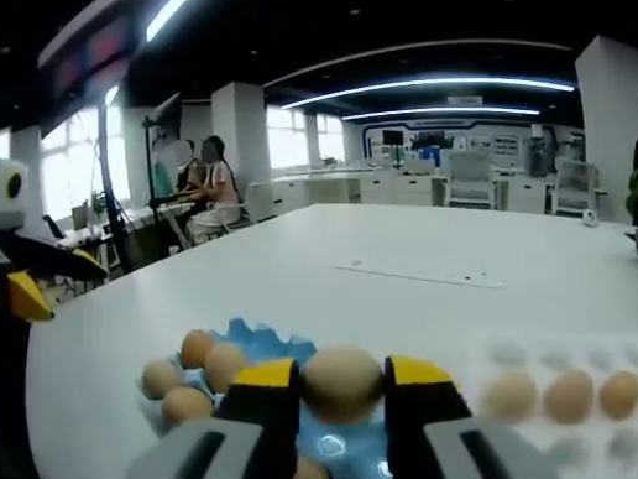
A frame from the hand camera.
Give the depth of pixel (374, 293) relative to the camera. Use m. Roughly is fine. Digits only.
0.36
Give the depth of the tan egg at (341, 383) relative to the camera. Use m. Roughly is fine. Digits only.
0.10
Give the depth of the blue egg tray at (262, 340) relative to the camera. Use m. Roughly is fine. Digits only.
0.24
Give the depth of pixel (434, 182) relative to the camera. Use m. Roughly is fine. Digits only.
2.28
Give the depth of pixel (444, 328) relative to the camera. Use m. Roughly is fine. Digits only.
0.25
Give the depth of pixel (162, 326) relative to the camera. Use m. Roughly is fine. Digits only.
0.31
